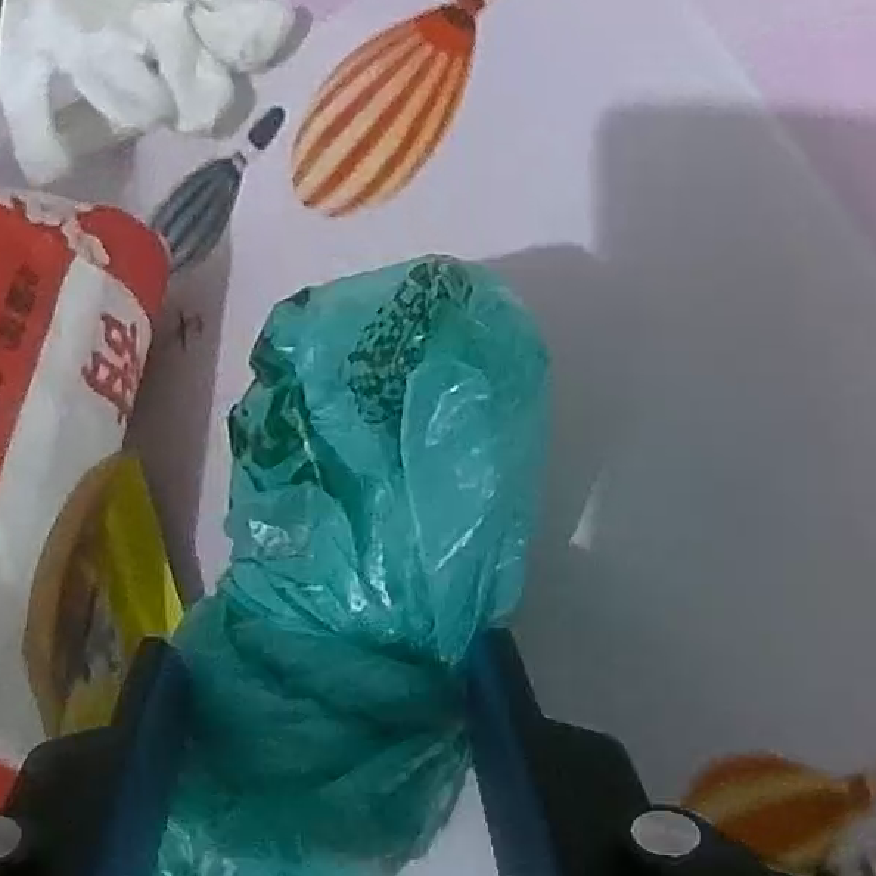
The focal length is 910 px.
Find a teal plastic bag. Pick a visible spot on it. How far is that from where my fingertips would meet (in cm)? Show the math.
Where the fingertips would meet: pixel (348, 711), depth ≈ 12.9 cm
Teal plastic bag: pixel (388, 429), depth ≈ 12.3 cm
Ahead = object depth - fingertip depth = 12.3 - 12.9 = -0.6 cm
Right of the fingertips ≈ 0.5 cm
Down from the fingertips ≈ -4.1 cm
Straight-line distance = sqrt(ahead^2 + right^2 + down^2) = sqrt((-0.6)^2 + 0.5^2 + (-4.1)^2) = 4.2 cm
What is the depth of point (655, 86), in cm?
17.1
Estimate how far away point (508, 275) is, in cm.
18.1
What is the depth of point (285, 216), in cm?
23.5
